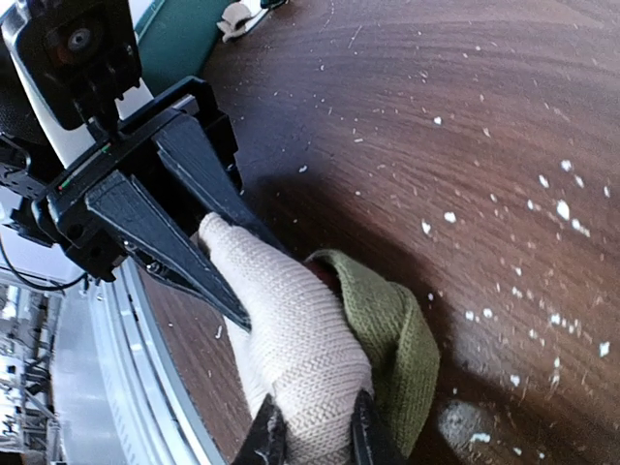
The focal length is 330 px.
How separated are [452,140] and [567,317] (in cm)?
7.6

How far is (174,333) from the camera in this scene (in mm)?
208

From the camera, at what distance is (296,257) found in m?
0.15

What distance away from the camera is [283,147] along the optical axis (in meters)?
0.18

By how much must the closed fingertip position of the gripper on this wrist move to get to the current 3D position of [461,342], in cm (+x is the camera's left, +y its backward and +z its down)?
(-4.6, -0.2, -1.9)

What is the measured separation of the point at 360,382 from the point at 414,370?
0.71 inches

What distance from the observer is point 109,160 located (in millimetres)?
113

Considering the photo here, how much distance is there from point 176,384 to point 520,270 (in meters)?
0.21

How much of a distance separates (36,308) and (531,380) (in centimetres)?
141.5

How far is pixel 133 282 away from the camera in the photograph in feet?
0.93

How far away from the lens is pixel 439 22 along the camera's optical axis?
5.28 inches

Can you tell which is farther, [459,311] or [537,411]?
[459,311]

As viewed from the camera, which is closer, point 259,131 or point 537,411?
point 537,411

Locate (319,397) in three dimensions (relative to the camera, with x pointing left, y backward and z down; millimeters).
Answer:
(-1, -71, 40)

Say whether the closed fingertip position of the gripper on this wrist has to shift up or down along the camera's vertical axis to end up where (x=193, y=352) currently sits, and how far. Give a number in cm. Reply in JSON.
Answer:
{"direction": "down", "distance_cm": 2.2}

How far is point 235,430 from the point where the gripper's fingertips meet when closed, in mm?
85

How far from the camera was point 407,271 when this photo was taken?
11.5cm

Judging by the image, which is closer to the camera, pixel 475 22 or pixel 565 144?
pixel 565 144

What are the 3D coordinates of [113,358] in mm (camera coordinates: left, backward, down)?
(204, -275, 132)

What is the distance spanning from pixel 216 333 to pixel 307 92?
15.0 cm

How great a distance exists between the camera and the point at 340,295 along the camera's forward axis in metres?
0.10

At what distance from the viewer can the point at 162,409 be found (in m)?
0.20

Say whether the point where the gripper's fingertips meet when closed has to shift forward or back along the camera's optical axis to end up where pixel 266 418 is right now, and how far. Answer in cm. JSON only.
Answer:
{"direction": "back", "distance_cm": 1.8}

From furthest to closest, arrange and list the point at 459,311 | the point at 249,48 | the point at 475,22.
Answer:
the point at 249,48 → the point at 475,22 → the point at 459,311

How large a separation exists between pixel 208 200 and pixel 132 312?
0.734 ft

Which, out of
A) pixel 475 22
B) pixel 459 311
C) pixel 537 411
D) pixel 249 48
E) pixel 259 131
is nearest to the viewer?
pixel 537 411

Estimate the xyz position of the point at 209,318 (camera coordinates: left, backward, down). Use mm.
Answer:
(62, -184, 53)
